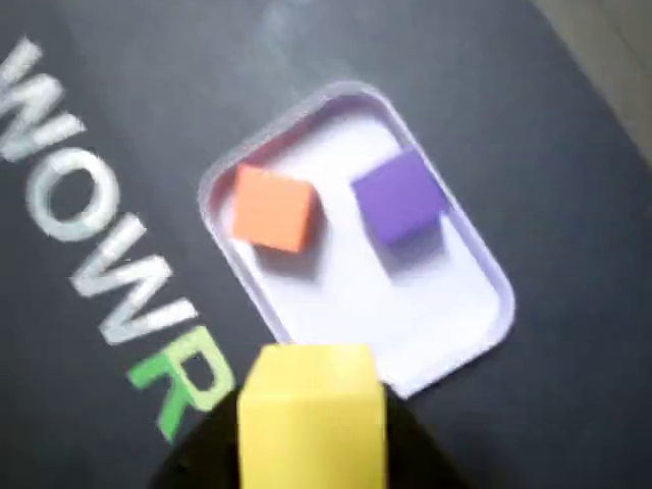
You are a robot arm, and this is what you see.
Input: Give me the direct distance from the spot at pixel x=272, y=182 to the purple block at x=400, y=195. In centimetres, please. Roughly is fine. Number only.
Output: 4
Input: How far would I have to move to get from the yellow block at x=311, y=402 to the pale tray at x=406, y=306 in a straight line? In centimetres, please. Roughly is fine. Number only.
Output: 7
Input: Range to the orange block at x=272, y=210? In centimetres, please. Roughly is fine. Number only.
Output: 11
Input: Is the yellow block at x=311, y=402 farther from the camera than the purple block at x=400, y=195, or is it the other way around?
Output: purple block
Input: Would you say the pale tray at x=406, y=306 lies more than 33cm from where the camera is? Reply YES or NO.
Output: NO
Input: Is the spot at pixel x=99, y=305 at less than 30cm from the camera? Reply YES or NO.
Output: YES
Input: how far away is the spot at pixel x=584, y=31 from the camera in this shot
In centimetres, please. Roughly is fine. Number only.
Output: 54
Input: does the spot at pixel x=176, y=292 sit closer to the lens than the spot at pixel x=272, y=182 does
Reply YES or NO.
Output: NO
